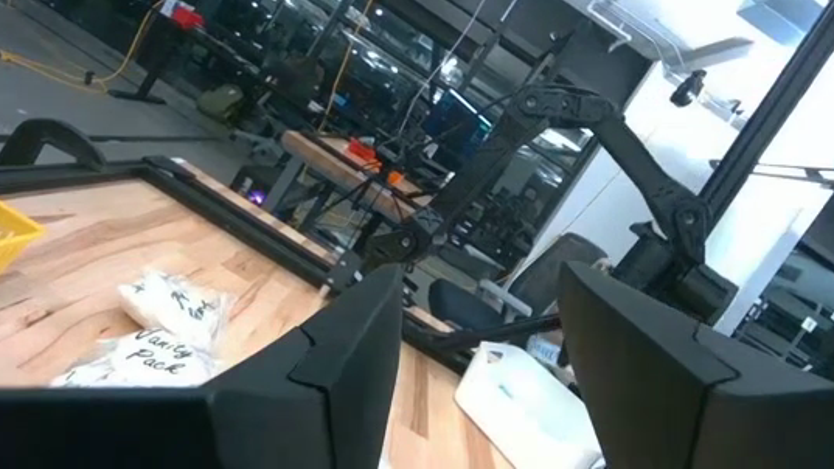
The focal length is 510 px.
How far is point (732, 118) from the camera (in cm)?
440.0
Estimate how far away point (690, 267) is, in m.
0.651
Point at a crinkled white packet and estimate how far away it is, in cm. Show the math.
Location: (184, 308)
Endpoints: (121, 284), (224, 325)
Apparent size = √((224 - 121)² + (325 - 284)²) = 111 px
True size ≈ 9.3 cm
Distance from the camera = focal length · true size / apparent size = 510 · 9.3 / 111 = 42.7 cm
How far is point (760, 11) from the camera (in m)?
2.815
